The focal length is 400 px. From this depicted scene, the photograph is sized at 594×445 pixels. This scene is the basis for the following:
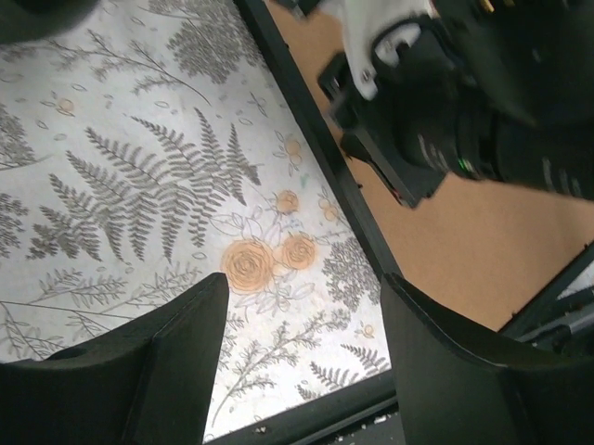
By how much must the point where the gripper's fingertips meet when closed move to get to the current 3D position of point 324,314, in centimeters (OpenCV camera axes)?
(1.8, 5.3, 16.6)

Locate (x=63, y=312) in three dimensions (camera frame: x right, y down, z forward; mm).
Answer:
(-145, 56, 251)

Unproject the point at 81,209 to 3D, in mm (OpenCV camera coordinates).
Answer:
(-138, -8, 259)

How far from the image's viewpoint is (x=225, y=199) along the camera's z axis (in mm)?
293

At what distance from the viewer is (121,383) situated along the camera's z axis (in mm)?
66

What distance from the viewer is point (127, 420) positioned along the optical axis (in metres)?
0.07

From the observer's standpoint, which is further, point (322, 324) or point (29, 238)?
point (322, 324)

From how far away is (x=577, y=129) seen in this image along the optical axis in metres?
0.13

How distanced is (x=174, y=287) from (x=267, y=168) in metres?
0.11

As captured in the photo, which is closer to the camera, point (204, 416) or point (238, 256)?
point (204, 416)

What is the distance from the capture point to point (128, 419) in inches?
2.69

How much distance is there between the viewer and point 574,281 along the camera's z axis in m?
0.43

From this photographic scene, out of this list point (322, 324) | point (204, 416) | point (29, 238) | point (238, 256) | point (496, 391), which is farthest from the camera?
point (322, 324)

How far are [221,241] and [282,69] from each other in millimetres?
140

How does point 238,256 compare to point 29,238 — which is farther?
point 238,256

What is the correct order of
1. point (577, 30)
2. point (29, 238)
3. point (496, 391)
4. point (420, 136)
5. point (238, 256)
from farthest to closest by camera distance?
1. point (238, 256)
2. point (29, 238)
3. point (420, 136)
4. point (577, 30)
5. point (496, 391)

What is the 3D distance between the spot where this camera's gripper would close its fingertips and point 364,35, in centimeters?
11.1

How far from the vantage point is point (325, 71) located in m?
0.20

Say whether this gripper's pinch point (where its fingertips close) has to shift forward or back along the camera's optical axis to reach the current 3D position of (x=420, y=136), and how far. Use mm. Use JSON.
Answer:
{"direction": "forward", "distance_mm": 41}

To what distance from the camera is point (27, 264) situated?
0.25 m

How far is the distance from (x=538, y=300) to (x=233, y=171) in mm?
325

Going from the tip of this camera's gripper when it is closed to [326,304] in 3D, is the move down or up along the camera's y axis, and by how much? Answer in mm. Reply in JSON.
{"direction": "down", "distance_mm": 45}

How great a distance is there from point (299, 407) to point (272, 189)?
16.8 centimetres

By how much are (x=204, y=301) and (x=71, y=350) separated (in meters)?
0.04

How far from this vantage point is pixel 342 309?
1.055ft

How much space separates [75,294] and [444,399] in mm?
243

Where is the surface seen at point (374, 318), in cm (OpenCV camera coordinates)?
(6.5, 8.1, 33.2)
